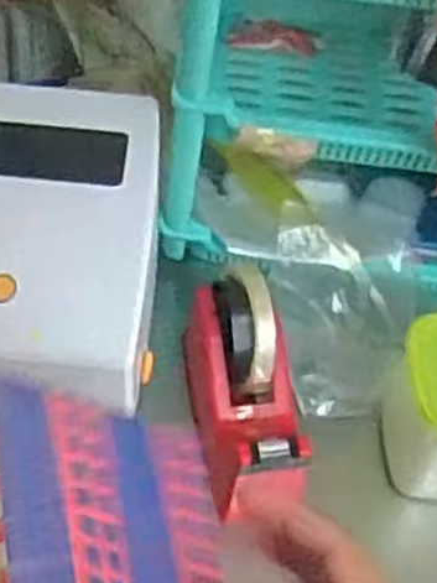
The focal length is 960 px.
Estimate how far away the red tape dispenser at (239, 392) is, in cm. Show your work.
Endpoints: (237, 262), (297, 498)
Real size ≈ 16.8 cm
Size in the image = √((297 - 237)² + (498 - 262)²) = 244 px
Depth = focal length · real size / size in the image = 960 · 16.8 / 244 = 66.1 cm
